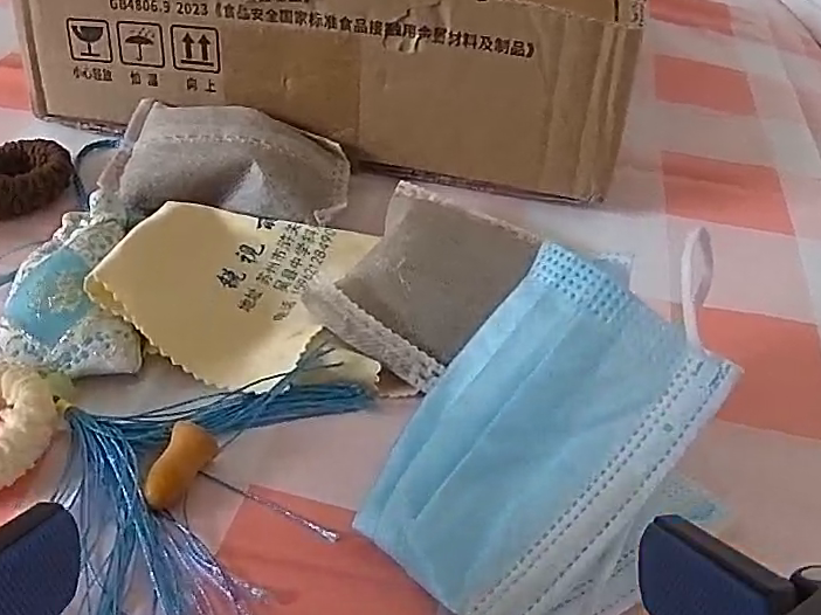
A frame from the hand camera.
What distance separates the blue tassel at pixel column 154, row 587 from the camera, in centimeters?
Roughly 19.7 cm.
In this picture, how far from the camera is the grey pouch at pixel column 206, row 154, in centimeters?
The grey pouch at pixel column 206, row 154 sits about 30.5 cm away.
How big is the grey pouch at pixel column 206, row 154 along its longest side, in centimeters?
close to 9.0 cm
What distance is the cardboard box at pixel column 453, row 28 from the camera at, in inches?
Roughly 11.6 in from the viewpoint.
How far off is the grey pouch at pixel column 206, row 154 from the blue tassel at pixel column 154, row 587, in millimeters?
Just about 163 mm.
